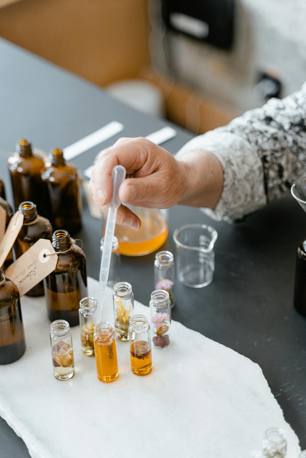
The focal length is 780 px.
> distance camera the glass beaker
813 millimetres.
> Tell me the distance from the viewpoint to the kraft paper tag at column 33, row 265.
710 millimetres.
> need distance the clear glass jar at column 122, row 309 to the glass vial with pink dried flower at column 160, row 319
38 millimetres.
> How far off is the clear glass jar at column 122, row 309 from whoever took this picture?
726 millimetres.
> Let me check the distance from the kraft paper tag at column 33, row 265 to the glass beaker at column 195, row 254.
185 millimetres.
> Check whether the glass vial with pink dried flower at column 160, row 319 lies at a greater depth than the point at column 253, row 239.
Nope.
